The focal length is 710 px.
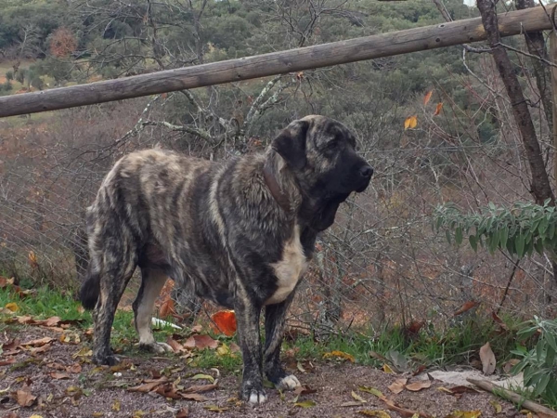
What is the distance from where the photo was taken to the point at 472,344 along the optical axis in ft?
17.0

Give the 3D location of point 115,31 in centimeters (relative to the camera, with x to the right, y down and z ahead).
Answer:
(-287, -313, 1251)

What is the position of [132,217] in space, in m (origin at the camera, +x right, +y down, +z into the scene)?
(-1.07, 0.06, 5.21)

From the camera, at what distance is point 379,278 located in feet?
19.5

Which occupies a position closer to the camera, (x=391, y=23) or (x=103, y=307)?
(x=103, y=307)

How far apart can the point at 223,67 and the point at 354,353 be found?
235cm

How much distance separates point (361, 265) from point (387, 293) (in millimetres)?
431

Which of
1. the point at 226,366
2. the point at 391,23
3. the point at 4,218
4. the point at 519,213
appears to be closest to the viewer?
the point at 519,213

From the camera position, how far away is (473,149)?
6.05 meters

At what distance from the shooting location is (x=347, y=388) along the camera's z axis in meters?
4.70

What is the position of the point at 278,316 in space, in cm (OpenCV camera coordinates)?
(0, 74, 491)

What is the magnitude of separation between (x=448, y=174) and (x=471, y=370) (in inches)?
90.8

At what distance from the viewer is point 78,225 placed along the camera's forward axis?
7.69 metres

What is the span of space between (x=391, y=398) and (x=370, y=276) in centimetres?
161

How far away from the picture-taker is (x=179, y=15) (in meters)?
12.7

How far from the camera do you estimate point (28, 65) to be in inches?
1036

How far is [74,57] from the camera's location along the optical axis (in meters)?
12.5

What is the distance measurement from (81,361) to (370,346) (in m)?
2.19

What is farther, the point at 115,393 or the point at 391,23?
the point at 391,23

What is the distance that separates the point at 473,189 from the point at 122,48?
805 centimetres

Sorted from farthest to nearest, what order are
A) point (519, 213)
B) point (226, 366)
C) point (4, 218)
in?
1. point (4, 218)
2. point (226, 366)
3. point (519, 213)

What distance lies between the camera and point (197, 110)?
453 inches
